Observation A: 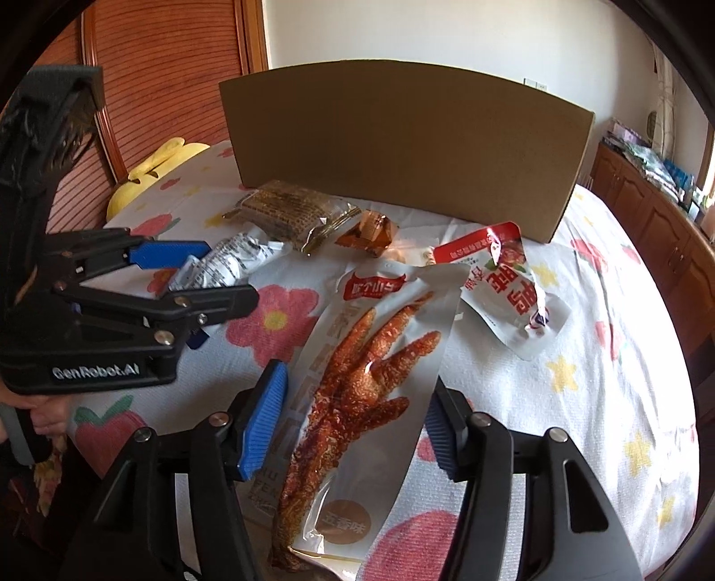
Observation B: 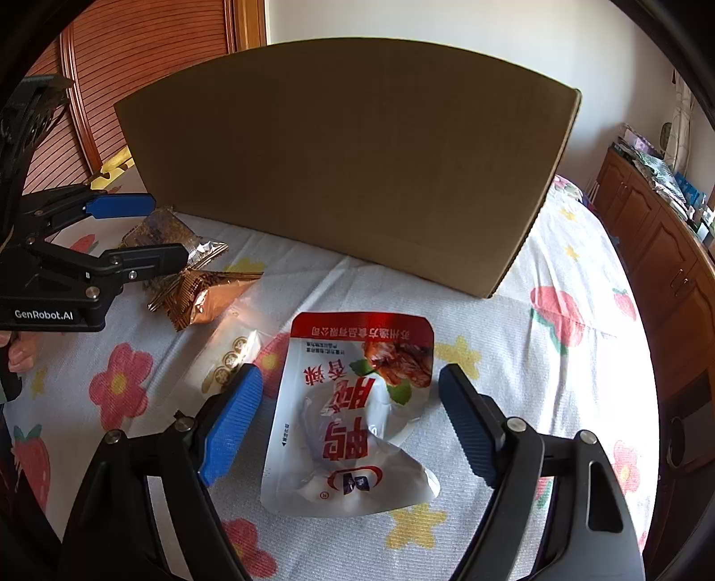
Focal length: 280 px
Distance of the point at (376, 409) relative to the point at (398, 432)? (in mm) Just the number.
14

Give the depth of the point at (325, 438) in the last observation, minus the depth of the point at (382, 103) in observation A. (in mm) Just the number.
-65

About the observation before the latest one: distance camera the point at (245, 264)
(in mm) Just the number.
149

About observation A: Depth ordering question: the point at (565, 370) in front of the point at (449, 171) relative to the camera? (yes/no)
yes

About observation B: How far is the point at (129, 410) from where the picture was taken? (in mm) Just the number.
100

